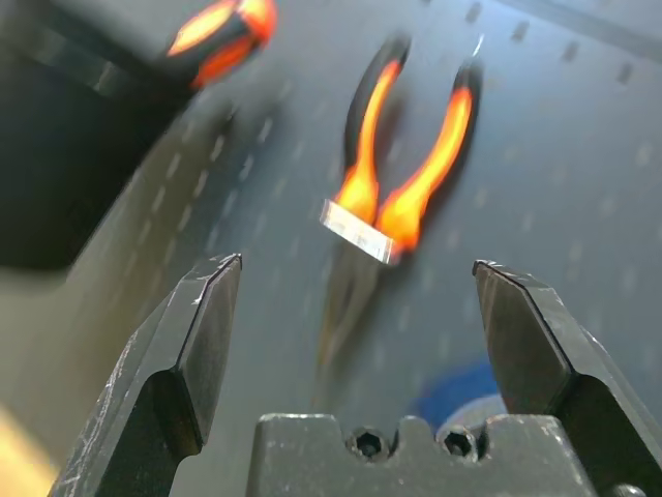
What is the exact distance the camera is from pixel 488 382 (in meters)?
0.187

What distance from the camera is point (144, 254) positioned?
0.280 m

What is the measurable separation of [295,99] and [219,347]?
0.572 feet

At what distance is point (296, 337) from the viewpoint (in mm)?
239

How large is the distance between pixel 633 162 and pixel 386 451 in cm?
18.9

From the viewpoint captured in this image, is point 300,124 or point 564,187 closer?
point 564,187

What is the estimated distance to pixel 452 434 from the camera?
0.063m

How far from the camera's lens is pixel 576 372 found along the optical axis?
77 millimetres

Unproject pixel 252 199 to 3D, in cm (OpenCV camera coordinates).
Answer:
(-4.3, -2.8, 24.8)

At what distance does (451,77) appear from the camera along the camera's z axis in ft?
0.679

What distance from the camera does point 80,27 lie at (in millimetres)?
158

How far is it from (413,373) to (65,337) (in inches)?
10.32

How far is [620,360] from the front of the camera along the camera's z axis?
18.3 cm

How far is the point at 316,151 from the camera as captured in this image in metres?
0.233

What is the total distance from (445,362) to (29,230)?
0.204 metres

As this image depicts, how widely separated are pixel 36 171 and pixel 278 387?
16.6 cm

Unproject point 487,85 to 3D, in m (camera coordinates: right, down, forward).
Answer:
(0.080, -0.079, 0.201)

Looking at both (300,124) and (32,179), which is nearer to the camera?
(32,179)

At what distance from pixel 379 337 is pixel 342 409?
4.8 centimetres

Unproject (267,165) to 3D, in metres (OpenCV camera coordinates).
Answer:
(-0.034, -0.048, 0.244)

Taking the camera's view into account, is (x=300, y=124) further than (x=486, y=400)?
Yes
